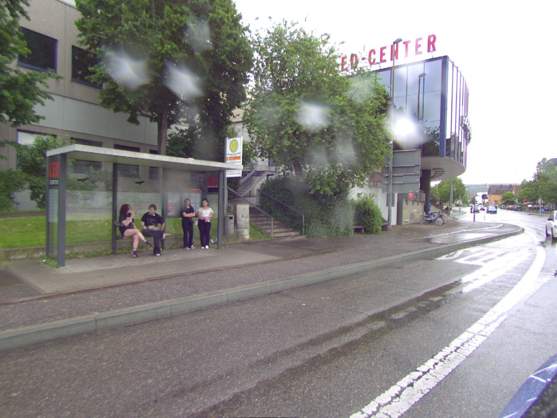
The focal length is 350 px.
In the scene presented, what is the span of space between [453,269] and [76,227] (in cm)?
1034

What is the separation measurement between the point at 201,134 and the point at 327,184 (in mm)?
9896

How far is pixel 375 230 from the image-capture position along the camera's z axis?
20.0 metres

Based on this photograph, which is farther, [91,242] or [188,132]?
[188,132]

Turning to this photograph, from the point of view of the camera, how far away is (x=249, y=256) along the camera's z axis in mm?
9512

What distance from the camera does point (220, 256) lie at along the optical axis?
931 centimetres

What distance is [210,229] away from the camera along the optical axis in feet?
41.8

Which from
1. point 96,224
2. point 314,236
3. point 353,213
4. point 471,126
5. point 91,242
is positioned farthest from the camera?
point 471,126

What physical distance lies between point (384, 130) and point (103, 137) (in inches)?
593

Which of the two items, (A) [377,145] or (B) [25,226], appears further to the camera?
(A) [377,145]

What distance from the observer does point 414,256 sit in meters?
10.9

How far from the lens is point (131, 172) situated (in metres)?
21.4

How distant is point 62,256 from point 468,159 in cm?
3231

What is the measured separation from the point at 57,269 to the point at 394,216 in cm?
2319

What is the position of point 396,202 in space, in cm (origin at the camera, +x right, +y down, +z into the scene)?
(889, -45, 2644)

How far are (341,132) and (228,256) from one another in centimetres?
679

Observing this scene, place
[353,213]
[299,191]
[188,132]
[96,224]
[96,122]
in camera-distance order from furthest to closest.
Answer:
1. [188,132]
2. [96,122]
3. [353,213]
4. [299,191]
5. [96,224]

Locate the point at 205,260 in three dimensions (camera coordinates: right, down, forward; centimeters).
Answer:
(-188, 125, 880)

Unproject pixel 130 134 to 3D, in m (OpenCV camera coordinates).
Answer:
(-8.92, -4.35, 20.47)

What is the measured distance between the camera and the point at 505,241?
56.6 feet

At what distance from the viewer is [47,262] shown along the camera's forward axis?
24.7ft

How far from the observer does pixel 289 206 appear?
1562 centimetres

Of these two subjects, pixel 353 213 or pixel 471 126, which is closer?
pixel 353 213
